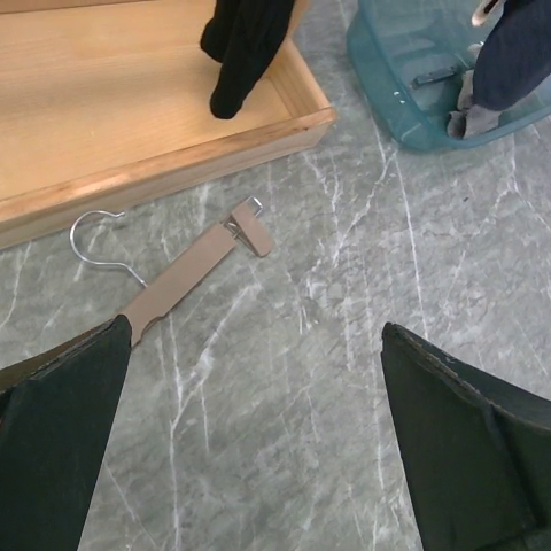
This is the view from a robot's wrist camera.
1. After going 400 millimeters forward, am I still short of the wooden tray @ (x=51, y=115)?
No.
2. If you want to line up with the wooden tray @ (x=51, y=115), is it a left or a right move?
left
